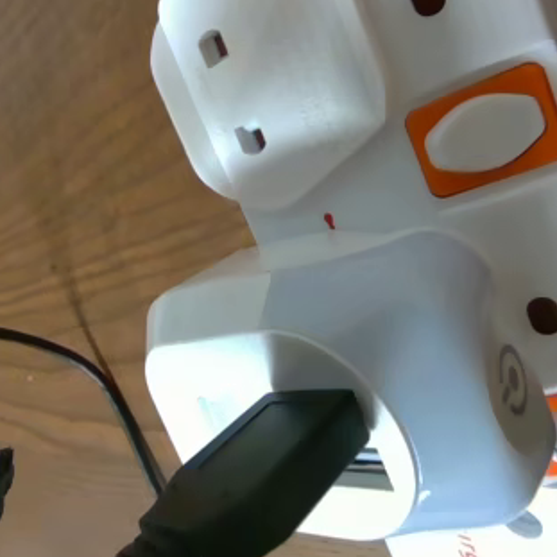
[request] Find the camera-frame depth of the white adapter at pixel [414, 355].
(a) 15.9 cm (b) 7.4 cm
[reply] b
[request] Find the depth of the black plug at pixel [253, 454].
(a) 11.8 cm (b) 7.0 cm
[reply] b
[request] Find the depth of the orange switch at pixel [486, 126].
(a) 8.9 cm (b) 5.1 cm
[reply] a
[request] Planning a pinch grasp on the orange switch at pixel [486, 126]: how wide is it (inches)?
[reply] 0.6 in.
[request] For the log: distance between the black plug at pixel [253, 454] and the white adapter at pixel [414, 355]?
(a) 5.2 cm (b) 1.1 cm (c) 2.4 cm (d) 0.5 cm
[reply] c
